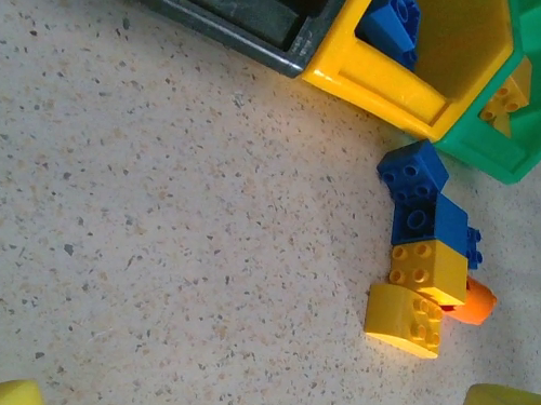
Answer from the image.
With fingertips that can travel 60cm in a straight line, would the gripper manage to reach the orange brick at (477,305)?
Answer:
Yep
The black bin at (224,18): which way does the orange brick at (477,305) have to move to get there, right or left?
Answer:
Left
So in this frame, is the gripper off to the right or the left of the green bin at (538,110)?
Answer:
Left
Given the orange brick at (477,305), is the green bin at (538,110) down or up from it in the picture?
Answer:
Up
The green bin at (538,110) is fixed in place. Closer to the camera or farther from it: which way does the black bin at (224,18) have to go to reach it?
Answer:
Farther
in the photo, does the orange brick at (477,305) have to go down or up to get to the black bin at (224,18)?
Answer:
Up
